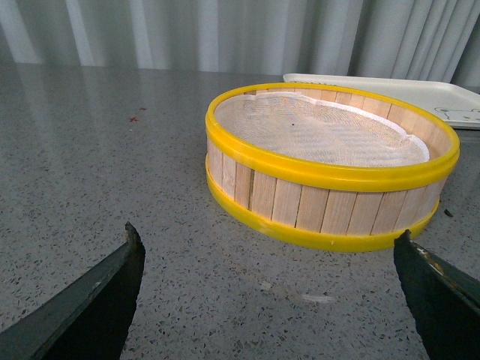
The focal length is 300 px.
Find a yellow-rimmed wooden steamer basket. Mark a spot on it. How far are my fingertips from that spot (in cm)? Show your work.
Where the fingertips would meet: at (265, 247), depth ≈ 10.2 cm
Yellow-rimmed wooden steamer basket: at (305, 202), depth ≈ 19.4 cm
Ahead = object depth - fingertip depth = 19.4 - 10.2 = 9.2 cm
Right of the fingertips ≈ 3.4 cm
Down from the fingertips ≈ -1.0 cm
Distance = sqrt(ahead^2 + right^2 + down^2) = sqrt(9.2^2 + 3.4^2 + (-1.0)^2) = 9.9 cm
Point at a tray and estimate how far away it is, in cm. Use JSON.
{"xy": [452, 103], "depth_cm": 58.3}
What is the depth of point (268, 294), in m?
0.176
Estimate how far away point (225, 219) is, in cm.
23.5
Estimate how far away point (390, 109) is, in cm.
32.1
